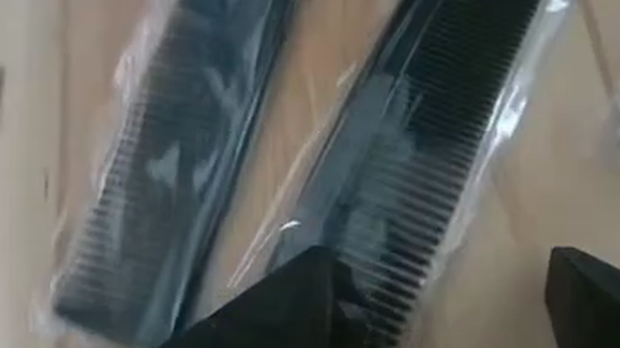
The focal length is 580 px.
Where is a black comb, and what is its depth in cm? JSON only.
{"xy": [387, 178], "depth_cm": 12.0}
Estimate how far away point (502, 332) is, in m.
0.108
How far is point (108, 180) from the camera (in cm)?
12.7
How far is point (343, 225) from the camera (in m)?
0.118
